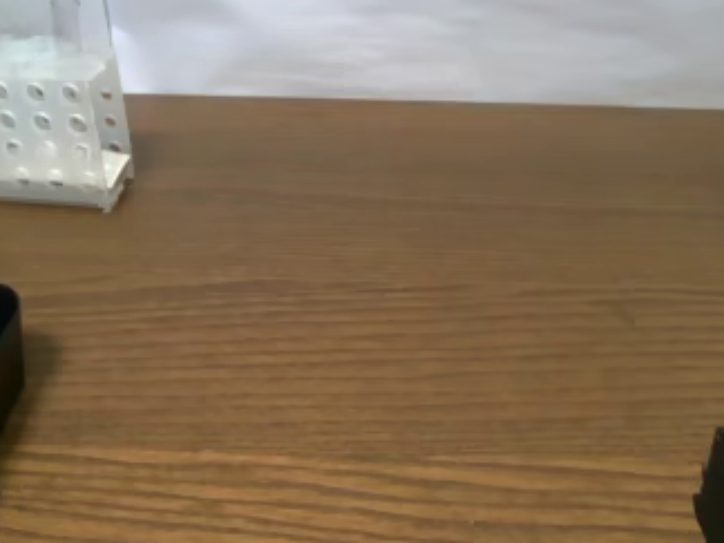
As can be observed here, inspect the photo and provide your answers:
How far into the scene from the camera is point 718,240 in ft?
1.525

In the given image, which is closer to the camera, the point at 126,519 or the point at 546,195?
the point at 126,519

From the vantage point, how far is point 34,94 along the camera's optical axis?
42.4cm

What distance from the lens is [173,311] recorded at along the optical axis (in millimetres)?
387

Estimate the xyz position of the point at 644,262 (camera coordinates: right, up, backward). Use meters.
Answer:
(0.169, 0.006, -0.441)

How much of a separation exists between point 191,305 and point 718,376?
27.1cm

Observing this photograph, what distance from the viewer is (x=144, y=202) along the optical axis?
479 millimetres

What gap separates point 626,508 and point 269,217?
0.269m

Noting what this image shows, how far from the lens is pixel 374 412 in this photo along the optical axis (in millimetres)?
335

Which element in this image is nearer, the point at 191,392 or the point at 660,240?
the point at 191,392

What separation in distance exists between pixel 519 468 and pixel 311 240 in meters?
0.196

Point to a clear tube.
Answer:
(63, 30)

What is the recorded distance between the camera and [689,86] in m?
0.620

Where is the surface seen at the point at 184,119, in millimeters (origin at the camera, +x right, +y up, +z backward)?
(-143, 122, -582)

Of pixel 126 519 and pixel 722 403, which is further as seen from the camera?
pixel 722 403

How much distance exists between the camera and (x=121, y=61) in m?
0.600

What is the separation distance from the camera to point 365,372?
35.7 centimetres

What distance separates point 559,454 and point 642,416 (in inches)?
1.95
